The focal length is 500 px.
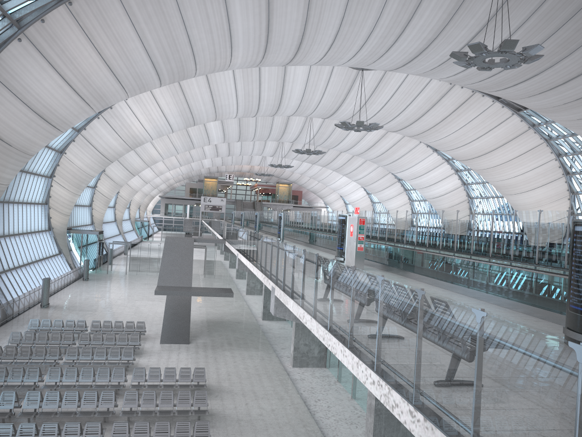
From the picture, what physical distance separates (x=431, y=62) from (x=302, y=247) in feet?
47.6

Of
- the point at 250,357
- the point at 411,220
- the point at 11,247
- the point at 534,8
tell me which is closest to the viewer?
the point at 411,220

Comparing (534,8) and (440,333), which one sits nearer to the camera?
(440,333)

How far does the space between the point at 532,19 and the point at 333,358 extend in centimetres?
2066

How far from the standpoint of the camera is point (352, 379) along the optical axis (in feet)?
63.7

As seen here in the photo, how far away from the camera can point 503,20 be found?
2716cm

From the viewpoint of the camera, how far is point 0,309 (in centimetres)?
2660

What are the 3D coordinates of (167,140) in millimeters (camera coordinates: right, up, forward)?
(-14785, 9321, 60559)

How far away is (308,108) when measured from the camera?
47858mm

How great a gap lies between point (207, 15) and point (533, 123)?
1304 inches

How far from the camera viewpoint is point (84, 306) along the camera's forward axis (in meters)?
32.6

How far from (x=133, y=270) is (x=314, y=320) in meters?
44.3

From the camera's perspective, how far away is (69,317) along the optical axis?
29403 millimetres

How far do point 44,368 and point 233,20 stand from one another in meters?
18.1

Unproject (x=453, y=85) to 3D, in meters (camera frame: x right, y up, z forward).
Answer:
(14.04, 11.45, 43.47)

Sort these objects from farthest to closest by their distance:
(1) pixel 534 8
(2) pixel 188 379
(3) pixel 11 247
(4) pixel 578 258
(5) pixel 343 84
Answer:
(5) pixel 343 84 → (3) pixel 11 247 → (1) pixel 534 8 → (2) pixel 188 379 → (4) pixel 578 258

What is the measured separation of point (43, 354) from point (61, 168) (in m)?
25.5

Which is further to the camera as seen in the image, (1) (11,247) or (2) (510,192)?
(2) (510,192)

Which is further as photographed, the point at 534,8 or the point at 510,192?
the point at 510,192

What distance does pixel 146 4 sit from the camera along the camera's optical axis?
22911mm

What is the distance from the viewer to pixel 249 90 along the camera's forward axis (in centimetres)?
4314

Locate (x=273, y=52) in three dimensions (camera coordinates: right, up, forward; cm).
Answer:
(-100, 963, 2920)

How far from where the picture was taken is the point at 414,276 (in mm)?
15188
